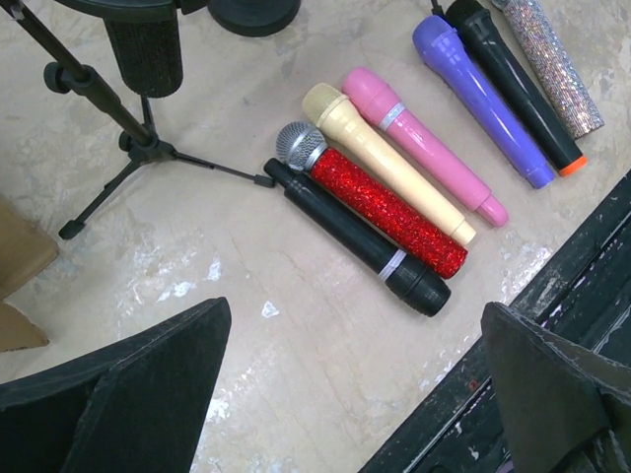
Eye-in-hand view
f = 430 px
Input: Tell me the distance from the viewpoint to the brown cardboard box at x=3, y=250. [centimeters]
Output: 41.3 centimeters
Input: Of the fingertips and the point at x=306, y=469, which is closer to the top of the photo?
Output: the fingertips
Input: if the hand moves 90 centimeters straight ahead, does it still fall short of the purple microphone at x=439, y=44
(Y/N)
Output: N
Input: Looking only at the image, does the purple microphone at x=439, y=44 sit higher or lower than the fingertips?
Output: higher
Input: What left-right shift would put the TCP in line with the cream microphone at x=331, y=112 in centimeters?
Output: left 3.9 centimeters
